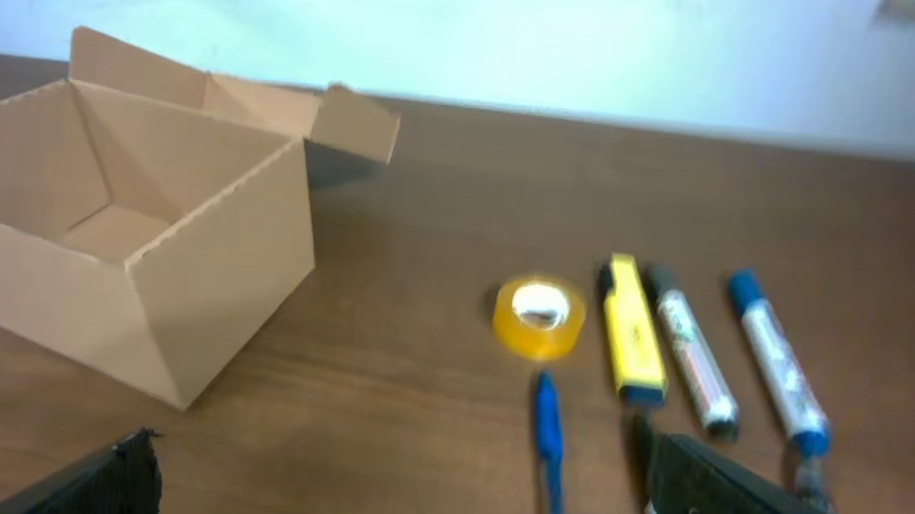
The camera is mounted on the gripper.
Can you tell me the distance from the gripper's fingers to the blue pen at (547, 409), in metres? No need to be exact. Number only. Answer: 0.20
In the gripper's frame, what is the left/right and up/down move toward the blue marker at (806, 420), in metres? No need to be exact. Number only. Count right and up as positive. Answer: 0.21, -0.11
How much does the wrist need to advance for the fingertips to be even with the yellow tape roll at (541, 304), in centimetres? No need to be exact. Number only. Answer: 22
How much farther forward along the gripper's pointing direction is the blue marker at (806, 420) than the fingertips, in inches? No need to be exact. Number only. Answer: 6
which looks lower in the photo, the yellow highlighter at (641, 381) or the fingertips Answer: the fingertips
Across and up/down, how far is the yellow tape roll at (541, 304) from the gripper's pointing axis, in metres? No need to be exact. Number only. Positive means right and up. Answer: 0.08, -0.09
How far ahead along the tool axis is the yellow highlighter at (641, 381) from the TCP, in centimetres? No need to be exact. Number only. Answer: 16
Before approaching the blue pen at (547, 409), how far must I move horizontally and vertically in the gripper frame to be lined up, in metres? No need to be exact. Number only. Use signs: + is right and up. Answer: 0.07, -0.11
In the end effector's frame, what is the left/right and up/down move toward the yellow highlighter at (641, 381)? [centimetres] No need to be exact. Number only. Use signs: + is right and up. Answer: 13, -10
